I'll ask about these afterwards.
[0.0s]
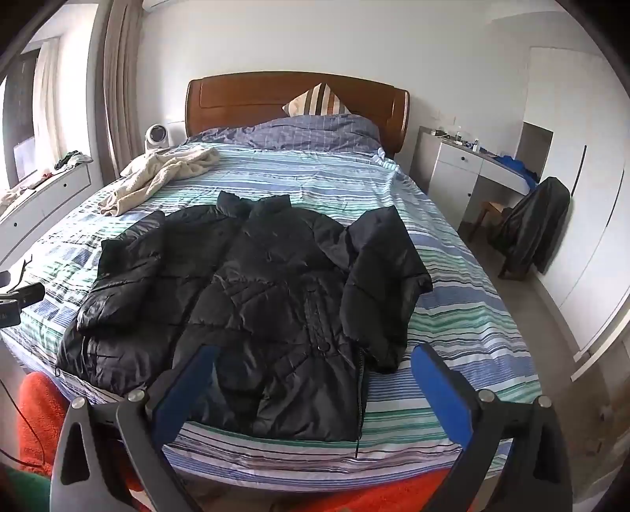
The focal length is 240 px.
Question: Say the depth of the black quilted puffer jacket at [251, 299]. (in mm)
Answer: 362 millimeters

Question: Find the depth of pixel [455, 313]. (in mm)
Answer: 445 millimeters

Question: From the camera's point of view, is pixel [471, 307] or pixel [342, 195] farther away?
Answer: Pixel [342, 195]

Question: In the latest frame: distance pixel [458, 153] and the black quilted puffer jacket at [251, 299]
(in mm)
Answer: 1832 millimeters

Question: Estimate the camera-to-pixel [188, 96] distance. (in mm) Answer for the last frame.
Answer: 1465 millimeters

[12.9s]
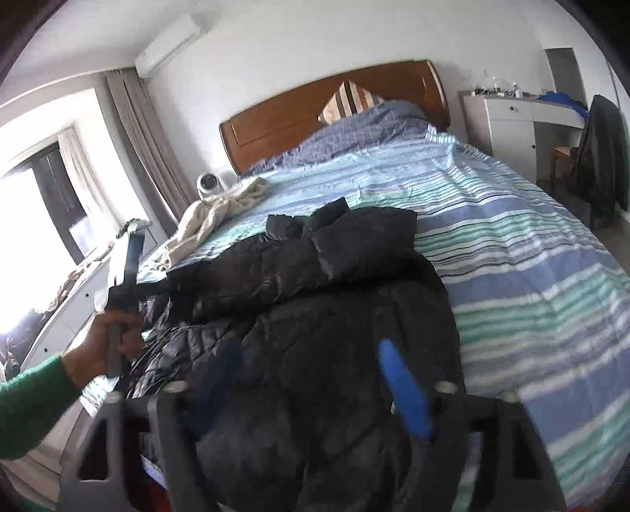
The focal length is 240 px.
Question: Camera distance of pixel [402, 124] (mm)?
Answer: 1202 millimeters

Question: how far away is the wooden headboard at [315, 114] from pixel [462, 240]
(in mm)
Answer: 1645 millimeters

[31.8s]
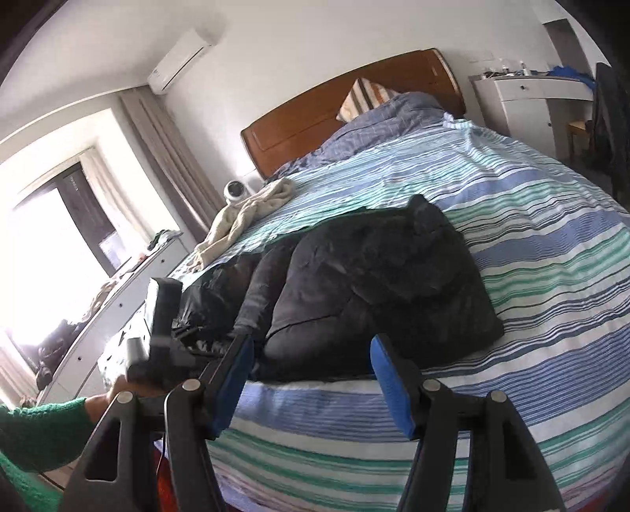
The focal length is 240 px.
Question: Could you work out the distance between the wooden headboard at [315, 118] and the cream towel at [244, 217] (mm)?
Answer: 1224 millimeters

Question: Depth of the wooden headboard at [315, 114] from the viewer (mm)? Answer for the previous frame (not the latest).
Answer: 1542 millimeters

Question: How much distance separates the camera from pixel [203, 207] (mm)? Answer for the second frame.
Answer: 1004 millimeters

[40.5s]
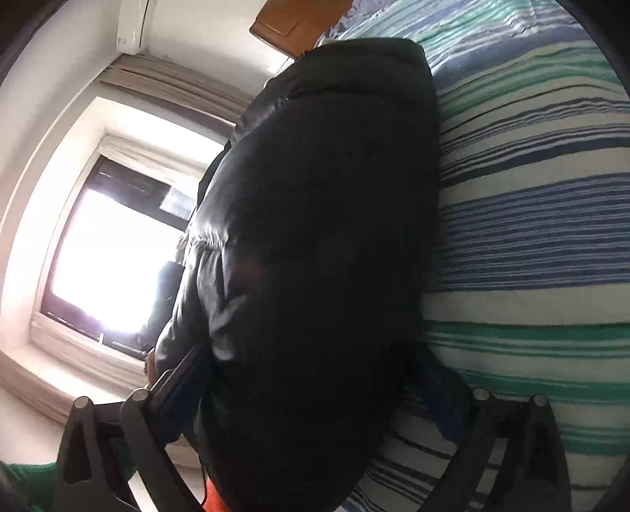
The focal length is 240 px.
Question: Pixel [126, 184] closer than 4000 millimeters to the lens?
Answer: Yes

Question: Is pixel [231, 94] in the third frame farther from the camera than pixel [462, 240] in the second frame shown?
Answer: Yes

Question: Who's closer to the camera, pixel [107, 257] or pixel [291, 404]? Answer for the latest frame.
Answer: Pixel [291, 404]

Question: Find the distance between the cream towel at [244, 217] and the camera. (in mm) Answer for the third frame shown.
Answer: 931 millimeters

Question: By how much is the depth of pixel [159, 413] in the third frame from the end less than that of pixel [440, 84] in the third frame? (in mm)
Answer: 1090 millimeters

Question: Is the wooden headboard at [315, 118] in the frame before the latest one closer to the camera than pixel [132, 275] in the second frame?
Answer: No

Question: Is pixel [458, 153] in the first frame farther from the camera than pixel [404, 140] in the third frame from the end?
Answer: Yes

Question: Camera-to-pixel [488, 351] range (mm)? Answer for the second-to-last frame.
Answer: 171 millimeters

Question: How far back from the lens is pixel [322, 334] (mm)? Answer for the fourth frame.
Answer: 88 millimeters

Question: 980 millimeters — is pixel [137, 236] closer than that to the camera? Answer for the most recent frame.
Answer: No

